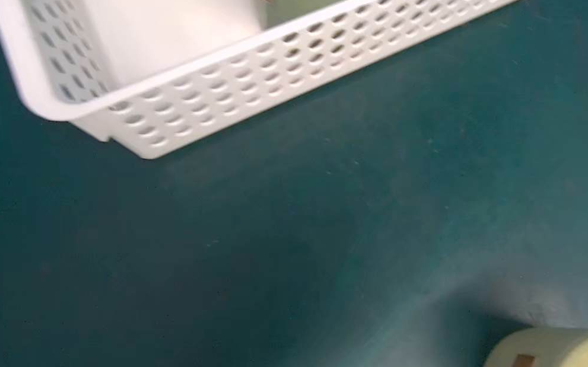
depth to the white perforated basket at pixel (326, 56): 24.5 cm
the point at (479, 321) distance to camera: 23.3 cm
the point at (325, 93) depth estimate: 27.9 cm
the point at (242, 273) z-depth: 25.5 cm
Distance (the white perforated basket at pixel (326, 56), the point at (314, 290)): 13.3 cm
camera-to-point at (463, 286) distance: 23.9 cm
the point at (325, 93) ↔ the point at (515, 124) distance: 13.9 cm
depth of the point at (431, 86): 27.3 cm
